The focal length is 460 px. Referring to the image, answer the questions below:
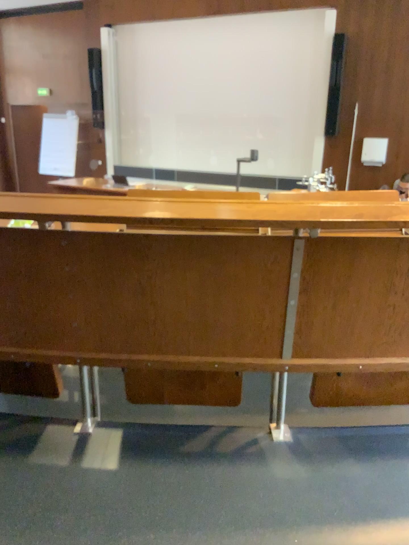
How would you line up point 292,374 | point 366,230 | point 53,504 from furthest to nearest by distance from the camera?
point 292,374, point 53,504, point 366,230

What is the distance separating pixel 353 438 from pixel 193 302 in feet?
2.31

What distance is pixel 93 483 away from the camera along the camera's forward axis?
1.29m

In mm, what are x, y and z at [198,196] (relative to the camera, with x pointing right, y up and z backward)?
(-15, 188, -1224)

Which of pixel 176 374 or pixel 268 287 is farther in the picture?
pixel 176 374

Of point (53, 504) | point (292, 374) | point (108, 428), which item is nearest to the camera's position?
point (53, 504)

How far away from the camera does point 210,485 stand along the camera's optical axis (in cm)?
130

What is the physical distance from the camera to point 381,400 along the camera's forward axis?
1750 mm

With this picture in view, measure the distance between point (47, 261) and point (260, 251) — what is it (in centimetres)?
62

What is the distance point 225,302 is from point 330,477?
589mm

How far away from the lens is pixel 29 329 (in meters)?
1.45

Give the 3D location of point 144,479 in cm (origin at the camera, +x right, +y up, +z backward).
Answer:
(-17, -61, -131)

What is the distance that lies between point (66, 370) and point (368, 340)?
53.7 inches

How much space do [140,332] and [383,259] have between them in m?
0.75

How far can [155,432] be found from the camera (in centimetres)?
151

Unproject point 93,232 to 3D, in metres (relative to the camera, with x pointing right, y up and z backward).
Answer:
(-0.32, 0.10, -1.32)

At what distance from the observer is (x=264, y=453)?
4.66 feet

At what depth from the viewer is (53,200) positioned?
3.79ft

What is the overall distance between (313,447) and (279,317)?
0.44 metres

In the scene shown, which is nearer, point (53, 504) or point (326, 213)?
point (326, 213)

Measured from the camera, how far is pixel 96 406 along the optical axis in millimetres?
1843

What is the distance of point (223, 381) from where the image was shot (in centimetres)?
159

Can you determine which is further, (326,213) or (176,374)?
(176,374)
